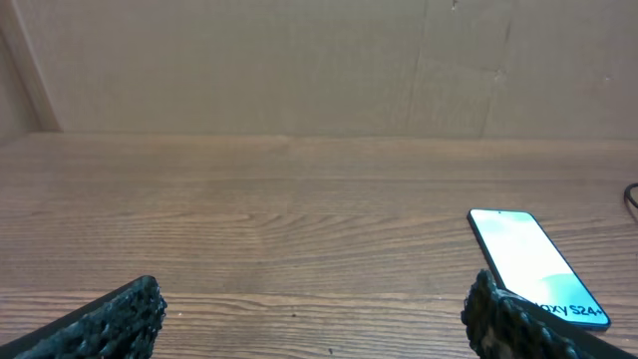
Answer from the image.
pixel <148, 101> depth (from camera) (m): 0.606
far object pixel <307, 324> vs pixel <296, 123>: pixel <296, 123>
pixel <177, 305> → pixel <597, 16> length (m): 0.731
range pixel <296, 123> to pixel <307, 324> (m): 0.418
